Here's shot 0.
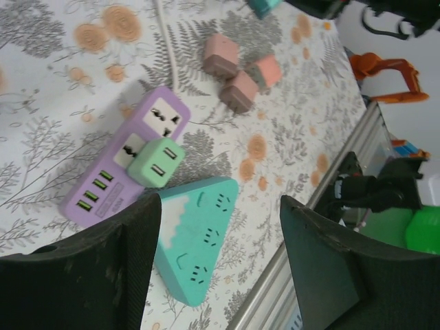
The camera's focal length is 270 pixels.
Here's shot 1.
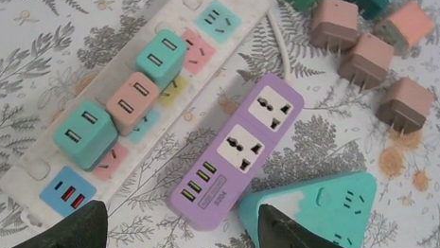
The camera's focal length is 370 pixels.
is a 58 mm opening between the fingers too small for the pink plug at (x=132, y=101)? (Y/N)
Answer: N
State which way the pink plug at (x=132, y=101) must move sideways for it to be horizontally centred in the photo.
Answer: right
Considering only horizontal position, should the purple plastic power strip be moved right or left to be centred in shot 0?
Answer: right
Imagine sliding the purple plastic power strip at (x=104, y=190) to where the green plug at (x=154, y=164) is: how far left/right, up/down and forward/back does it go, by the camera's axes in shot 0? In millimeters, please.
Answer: right by 49 / up by 23 / back by 18
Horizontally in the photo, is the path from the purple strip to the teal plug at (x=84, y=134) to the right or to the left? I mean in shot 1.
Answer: left
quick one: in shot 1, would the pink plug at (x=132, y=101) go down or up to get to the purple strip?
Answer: down
